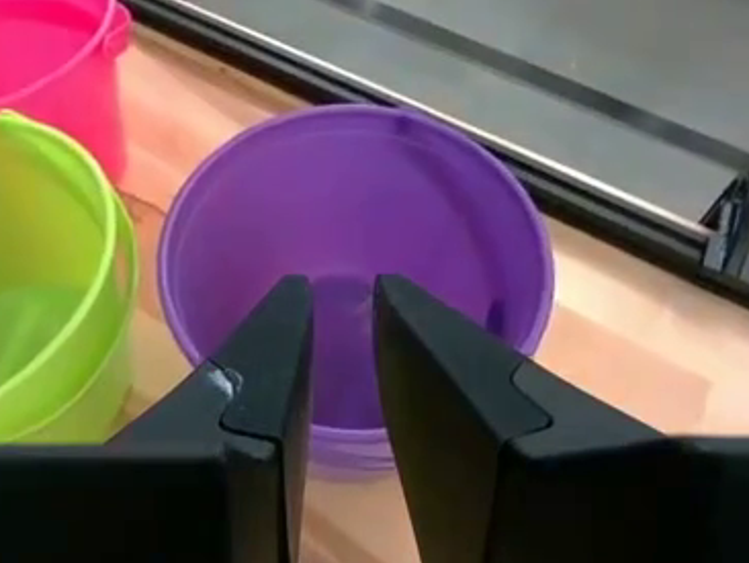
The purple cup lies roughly 9 inches from the fingertips.
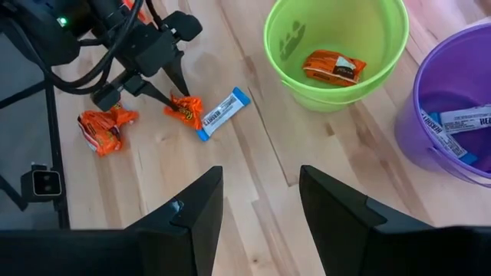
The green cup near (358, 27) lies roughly 12 inches from the fingertips.
